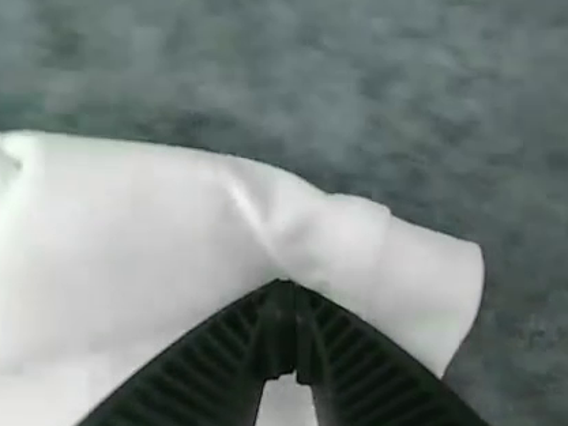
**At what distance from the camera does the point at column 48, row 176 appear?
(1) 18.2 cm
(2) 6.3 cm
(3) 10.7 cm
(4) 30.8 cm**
3

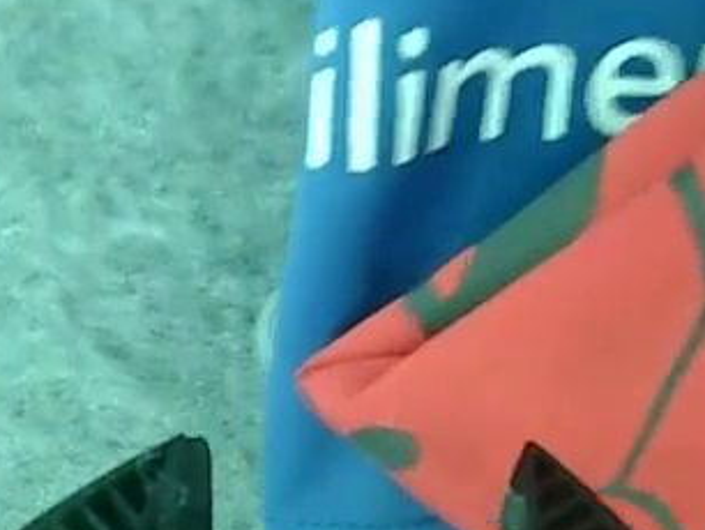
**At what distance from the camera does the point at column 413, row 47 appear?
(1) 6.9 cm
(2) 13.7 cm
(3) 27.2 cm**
2

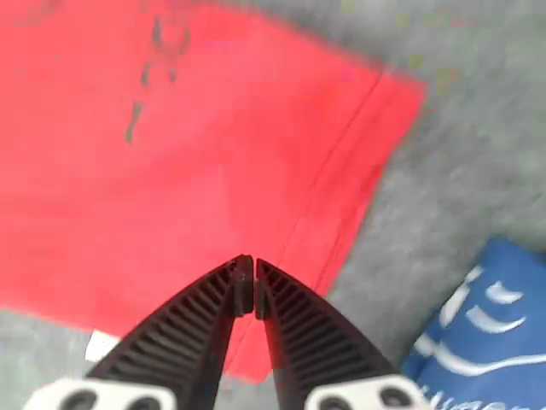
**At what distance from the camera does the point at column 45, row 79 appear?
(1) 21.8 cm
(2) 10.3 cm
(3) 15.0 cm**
3

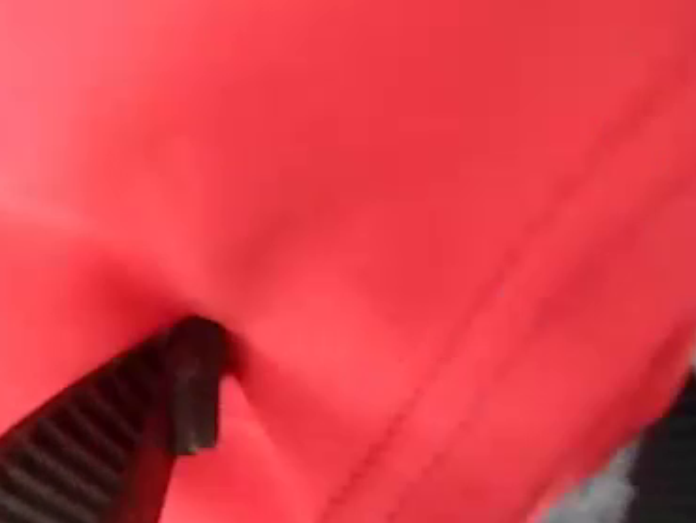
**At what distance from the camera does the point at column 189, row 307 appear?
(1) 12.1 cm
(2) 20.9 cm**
1

